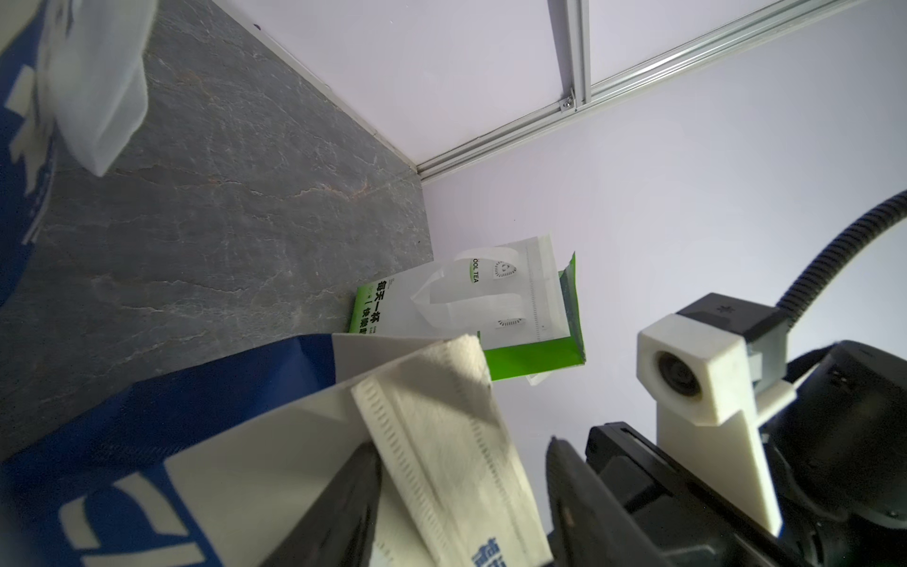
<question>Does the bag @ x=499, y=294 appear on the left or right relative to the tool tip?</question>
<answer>Right</answer>
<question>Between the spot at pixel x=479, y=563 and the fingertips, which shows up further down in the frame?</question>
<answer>The spot at pixel x=479, y=563</answer>
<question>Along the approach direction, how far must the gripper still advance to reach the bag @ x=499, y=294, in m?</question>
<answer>0.222 m</answer>
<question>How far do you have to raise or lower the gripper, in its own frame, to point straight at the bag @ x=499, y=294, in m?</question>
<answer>0.072 m down</answer>
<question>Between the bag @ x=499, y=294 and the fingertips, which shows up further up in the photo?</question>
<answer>The bag @ x=499, y=294</answer>
